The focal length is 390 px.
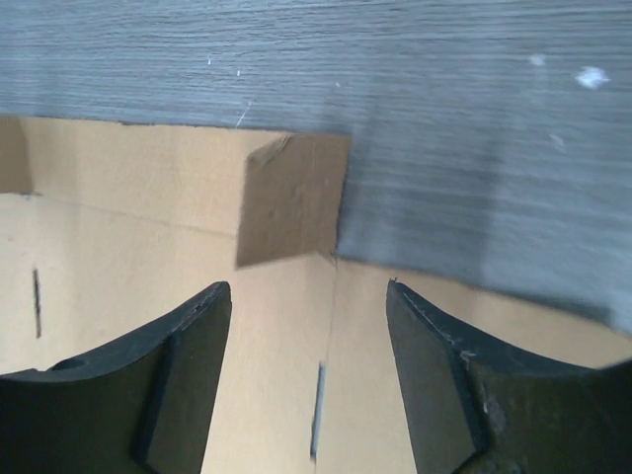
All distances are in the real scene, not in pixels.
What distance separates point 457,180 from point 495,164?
0.016 metres

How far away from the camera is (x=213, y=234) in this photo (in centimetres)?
22.8

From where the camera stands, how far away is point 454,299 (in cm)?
17.5

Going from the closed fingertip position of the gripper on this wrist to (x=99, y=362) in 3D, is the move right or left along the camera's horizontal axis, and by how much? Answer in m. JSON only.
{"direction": "left", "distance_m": 0.039}

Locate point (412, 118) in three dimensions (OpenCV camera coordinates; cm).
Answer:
(4.5, -5.4, 17.1)

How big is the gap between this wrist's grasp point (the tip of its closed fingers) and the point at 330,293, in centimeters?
5.4

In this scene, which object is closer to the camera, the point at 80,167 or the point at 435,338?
the point at 435,338

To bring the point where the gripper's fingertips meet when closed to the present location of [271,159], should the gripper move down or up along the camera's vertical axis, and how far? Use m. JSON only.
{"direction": "up", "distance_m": 0.050}

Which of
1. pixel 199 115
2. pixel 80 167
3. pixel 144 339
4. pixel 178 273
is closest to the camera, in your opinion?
pixel 144 339

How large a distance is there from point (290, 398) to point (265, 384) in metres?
0.018

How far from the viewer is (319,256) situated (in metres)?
0.201

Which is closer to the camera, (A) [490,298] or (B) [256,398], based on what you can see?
(A) [490,298]

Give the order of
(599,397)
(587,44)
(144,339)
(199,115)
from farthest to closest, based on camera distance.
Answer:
(199,115), (587,44), (144,339), (599,397)

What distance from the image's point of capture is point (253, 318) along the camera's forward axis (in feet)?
0.738

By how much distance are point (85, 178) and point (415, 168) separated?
0.742ft

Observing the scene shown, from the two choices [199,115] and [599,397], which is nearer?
[599,397]

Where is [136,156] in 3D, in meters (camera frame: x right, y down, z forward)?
(-0.110, -0.054, 0.245)

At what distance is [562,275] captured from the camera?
0.510 feet

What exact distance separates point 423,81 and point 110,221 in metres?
0.218

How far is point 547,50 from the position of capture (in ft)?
0.479

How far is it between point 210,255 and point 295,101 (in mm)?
101

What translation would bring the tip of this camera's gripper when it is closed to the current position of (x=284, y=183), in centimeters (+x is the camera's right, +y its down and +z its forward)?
(-0.8, -4.2, 1.0)

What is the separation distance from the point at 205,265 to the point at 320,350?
0.085 meters

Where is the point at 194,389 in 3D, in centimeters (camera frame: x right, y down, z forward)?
(-3.2, 4.0, 10.5)

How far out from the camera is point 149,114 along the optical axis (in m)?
0.236

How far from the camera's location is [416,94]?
169mm

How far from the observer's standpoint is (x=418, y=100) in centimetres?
16.9
